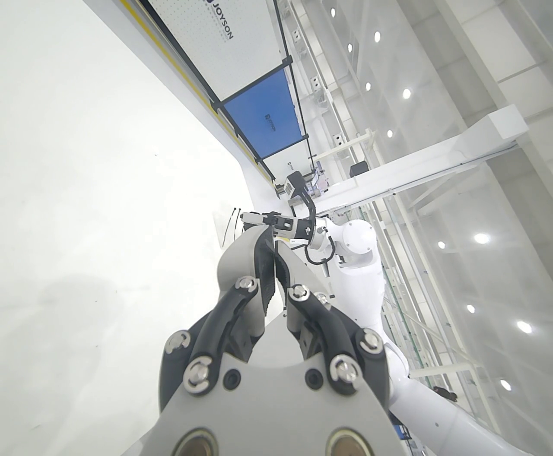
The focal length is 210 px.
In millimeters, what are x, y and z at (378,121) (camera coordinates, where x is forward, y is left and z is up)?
(4014, -2220, 2457)

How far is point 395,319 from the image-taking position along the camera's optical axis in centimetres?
485.5

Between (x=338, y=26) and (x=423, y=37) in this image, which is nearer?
(x=423, y=37)

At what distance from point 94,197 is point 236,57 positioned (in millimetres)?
2411

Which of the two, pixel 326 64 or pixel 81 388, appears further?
pixel 326 64

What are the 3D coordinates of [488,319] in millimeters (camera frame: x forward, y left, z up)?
(2939, -3453, -1231)

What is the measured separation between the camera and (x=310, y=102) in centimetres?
443.0

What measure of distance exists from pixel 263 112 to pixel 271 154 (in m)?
0.872

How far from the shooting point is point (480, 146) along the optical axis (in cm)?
197.0

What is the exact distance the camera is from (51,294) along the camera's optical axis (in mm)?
159

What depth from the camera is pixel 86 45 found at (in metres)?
0.257

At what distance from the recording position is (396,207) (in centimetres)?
450.8

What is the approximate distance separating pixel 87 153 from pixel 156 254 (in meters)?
0.143

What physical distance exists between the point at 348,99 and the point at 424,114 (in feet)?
6.506

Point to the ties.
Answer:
(236, 221)

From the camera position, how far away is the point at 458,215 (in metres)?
3.086

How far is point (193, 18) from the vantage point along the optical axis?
1.536 metres

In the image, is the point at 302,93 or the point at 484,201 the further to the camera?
the point at 302,93
